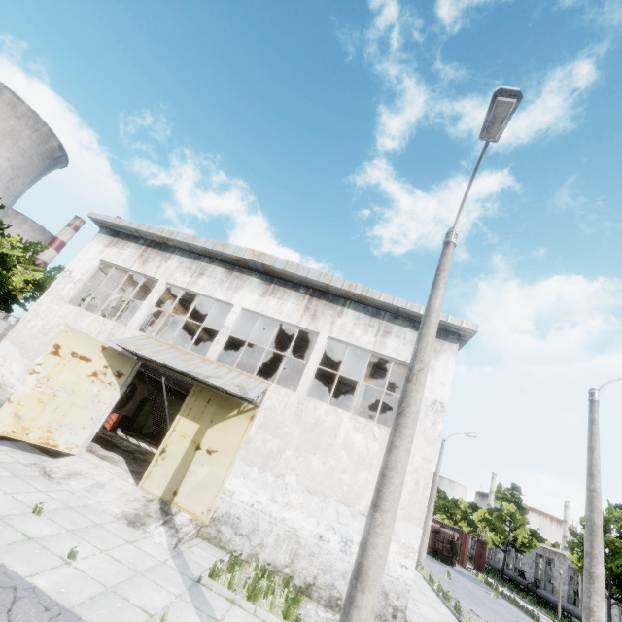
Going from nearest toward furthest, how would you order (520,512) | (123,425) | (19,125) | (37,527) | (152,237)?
(37,527) → (152,237) → (123,425) → (520,512) → (19,125)

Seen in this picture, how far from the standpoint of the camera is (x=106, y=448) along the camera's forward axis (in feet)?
47.5

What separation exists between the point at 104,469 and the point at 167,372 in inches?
153

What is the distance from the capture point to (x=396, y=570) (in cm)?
928

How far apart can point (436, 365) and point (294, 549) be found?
7908mm

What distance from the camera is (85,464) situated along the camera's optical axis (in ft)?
36.3

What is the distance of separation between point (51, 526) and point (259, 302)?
9.35 m

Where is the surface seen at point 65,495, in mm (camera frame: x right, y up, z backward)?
(-7015, -5265, -8891)

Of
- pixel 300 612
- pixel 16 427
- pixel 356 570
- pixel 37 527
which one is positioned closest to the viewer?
pixel 356 570

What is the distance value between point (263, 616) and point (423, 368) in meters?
6.73

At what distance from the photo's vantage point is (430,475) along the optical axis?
34.0 feet

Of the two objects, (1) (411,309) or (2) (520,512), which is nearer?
(1) (411,309)

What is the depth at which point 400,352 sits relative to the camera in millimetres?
12391

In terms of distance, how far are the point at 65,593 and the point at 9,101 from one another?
93.7 meters

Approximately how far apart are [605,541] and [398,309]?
25696 millimetres

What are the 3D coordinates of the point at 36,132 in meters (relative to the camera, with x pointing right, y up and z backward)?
(-59.42, 38.60, -67.31)

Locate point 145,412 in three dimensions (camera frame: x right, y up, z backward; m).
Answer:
(-12.59, -7.72, -23.62)

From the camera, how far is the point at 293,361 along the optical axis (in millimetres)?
26734

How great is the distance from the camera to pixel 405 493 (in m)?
10.2

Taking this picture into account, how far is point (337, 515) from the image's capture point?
10.0 metres

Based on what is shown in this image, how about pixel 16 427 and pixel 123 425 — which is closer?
pixel 16 427

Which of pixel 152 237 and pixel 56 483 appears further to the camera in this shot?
pixel 152 237

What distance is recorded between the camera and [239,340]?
27297mm
